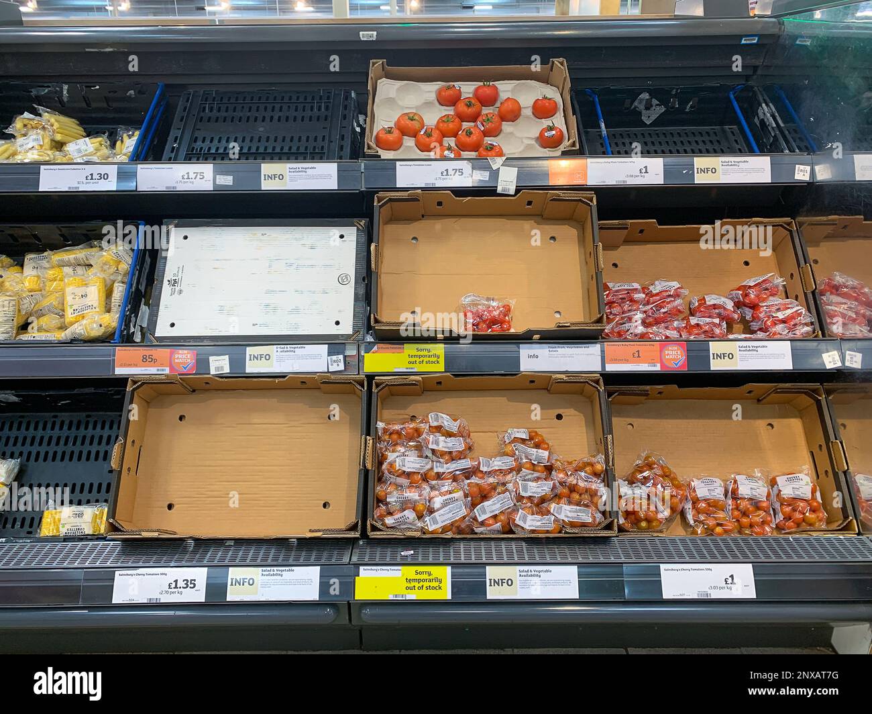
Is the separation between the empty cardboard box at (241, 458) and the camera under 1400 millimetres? yep
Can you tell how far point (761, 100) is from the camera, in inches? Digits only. 48.8
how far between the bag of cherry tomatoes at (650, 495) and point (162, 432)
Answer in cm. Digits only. 79.5
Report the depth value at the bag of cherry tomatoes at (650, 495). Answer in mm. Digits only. 1033
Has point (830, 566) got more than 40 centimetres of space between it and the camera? yep
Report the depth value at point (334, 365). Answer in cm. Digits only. 102.2
